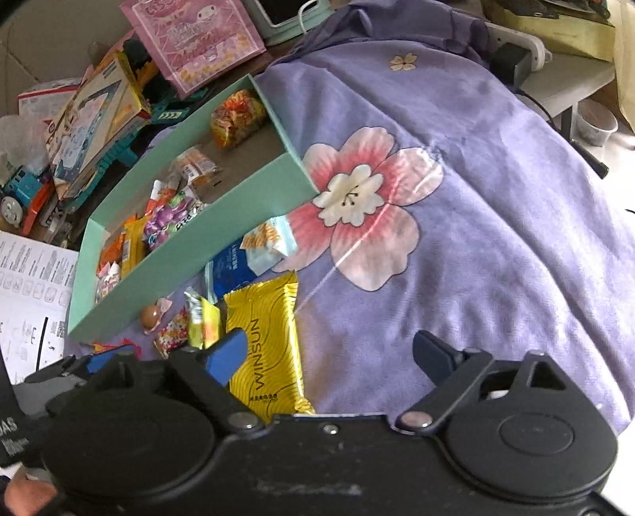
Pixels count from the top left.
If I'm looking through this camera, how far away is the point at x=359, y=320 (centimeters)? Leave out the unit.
19.6
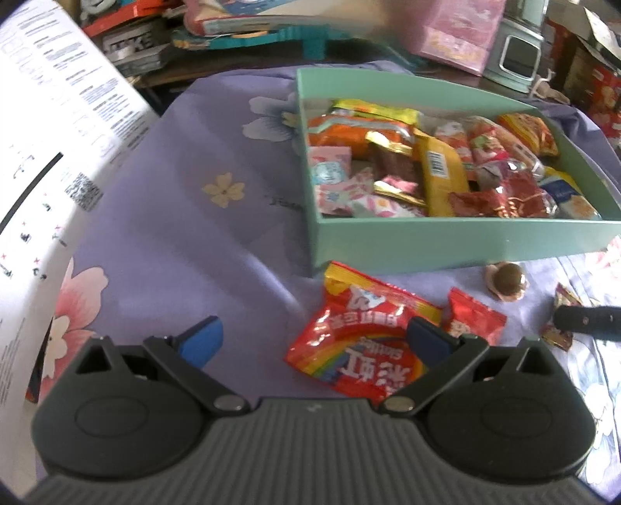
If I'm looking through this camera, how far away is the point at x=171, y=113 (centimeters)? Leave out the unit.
33.3
